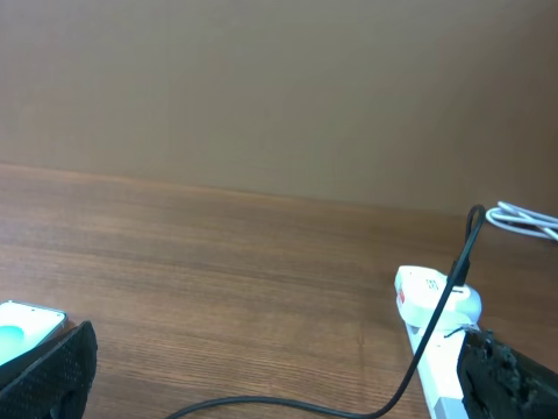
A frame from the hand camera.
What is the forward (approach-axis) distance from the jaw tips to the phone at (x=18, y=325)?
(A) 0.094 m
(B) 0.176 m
B

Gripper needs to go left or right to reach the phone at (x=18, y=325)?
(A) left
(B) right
A

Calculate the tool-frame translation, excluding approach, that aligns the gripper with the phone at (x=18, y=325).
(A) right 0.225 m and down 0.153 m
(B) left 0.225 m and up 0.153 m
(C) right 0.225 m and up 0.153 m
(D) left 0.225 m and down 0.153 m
D

